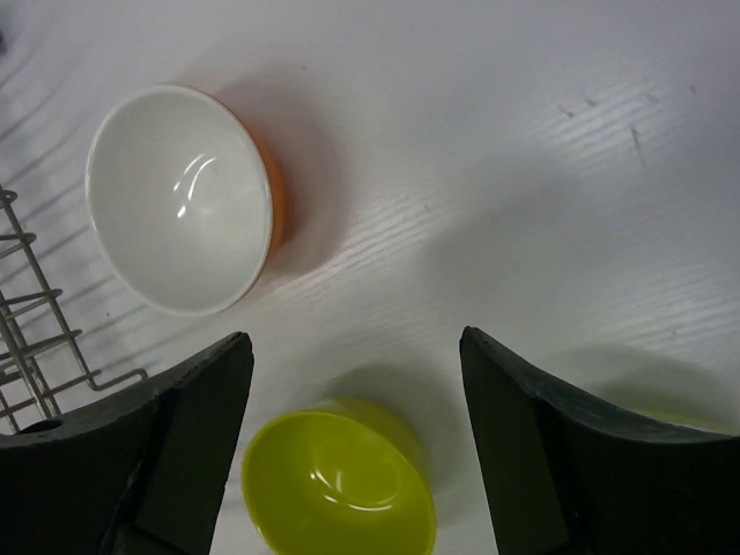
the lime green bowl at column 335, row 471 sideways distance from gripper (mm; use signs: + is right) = -18
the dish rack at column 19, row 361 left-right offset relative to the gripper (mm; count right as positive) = -192
